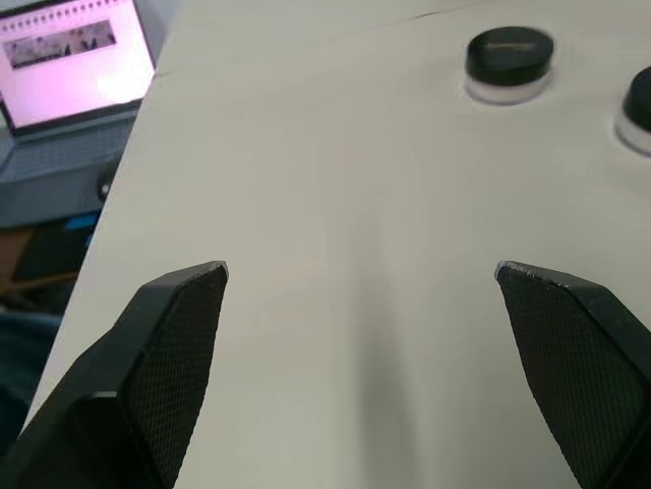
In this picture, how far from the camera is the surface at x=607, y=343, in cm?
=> 6.3 cm
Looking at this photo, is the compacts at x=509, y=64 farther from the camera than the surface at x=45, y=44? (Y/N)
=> N
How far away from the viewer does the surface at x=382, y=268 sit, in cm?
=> 21.3 cm
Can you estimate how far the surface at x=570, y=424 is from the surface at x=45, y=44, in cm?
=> 97.0 cm
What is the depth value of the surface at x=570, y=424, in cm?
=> 7.1 cm
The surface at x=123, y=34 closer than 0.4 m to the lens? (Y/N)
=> N
